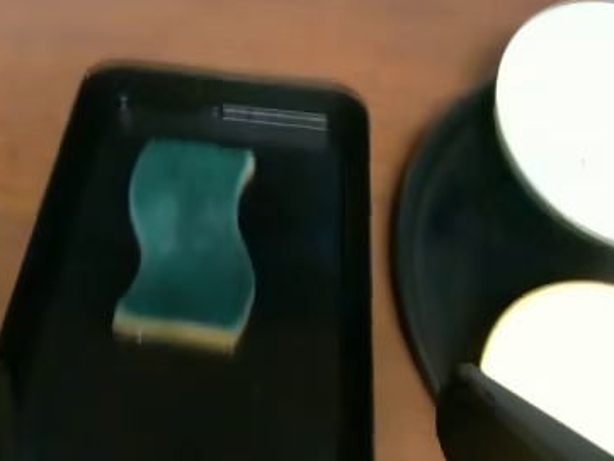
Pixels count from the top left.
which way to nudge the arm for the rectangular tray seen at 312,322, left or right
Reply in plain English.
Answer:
Measured against the claw, the rectangular tray seen at 312,322 lies right.
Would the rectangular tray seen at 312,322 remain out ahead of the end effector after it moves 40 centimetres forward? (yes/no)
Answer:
No
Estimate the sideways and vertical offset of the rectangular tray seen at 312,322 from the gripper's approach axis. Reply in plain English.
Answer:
The alignment correction needed for the rectangular tray seen at 312,322 in the tool frame is 4.8 centimetres to the right and 13.2 centimetres down.
